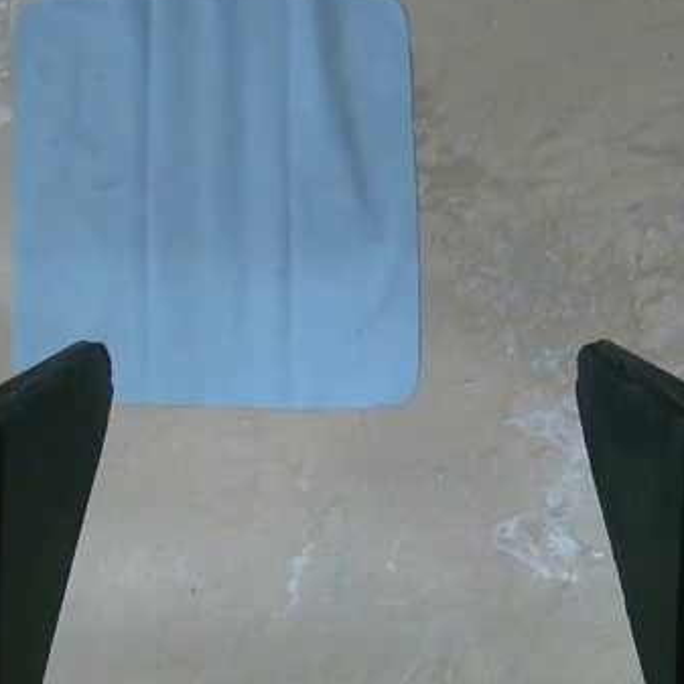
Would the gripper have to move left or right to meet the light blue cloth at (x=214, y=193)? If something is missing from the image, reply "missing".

Left.

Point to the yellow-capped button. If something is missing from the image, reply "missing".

missing

